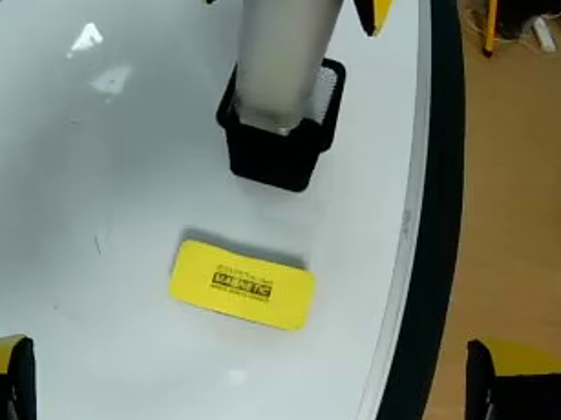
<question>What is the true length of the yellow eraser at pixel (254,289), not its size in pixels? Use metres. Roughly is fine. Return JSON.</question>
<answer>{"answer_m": 0.11}</answer>
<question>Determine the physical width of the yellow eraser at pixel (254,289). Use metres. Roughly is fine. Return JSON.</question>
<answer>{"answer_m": 0.05}</answer>
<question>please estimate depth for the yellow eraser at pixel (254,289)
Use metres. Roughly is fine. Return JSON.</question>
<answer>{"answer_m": 0.28}</answer>
